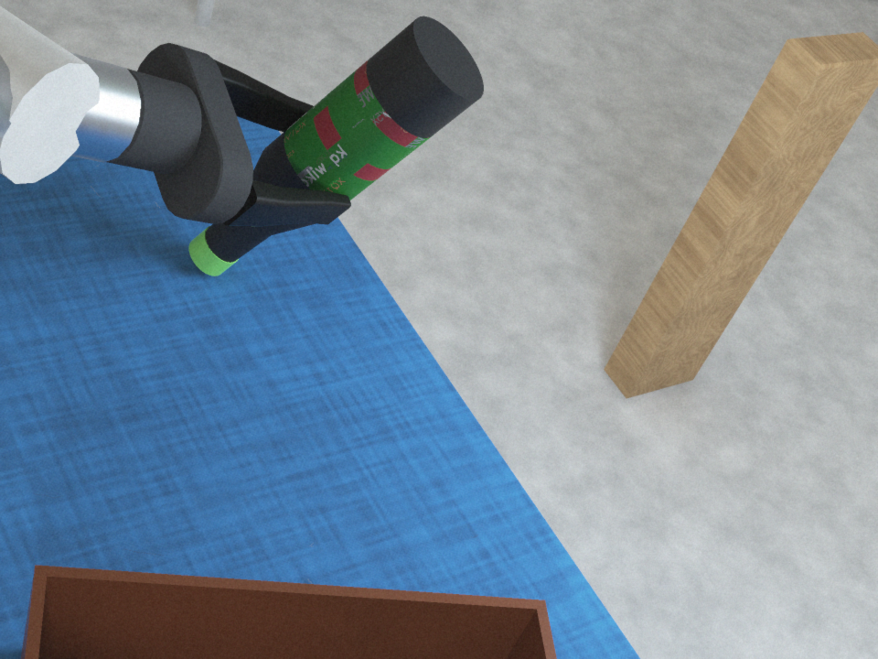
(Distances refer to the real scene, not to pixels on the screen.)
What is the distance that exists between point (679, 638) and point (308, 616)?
113.8 cm

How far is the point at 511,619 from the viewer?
706 mm

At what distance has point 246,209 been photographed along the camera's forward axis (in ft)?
2.502

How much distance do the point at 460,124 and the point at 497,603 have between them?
177.3 centimetres

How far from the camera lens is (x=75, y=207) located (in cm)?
92.1

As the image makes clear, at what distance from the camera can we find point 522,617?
706 millimetres

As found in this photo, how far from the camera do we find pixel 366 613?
2.249ft

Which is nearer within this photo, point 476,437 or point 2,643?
point 2,643

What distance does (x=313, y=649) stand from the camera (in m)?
0.704

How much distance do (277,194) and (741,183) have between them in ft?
3.569

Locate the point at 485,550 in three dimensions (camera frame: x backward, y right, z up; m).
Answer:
(-0.816, 0.028, -0.135)

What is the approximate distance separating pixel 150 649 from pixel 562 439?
4.172 ft

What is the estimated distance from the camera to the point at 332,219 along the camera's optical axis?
2.756 feet

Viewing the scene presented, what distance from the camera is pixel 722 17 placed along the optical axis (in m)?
2.996

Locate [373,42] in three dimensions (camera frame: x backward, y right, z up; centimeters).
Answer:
(-250.0, -12.2, 53.6)

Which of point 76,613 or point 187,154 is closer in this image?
point 76,613

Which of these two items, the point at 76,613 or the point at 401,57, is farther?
the point at 401,57

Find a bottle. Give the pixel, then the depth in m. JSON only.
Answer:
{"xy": [358, 130], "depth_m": 0.801}
